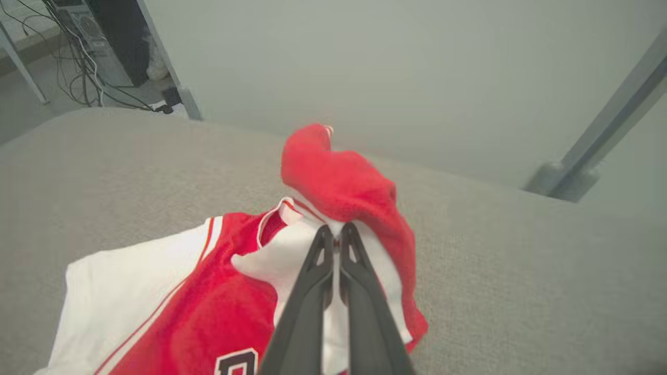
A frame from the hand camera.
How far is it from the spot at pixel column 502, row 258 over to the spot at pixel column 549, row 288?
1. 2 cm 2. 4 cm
2
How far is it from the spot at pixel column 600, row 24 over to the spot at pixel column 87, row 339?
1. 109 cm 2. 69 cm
2
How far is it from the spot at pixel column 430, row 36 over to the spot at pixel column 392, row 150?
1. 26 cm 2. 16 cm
1
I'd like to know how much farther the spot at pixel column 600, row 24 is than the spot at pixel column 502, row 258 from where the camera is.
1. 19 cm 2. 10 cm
2
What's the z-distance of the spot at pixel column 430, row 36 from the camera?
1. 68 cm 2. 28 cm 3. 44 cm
3
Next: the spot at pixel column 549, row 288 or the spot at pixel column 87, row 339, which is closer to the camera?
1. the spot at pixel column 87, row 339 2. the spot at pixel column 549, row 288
1
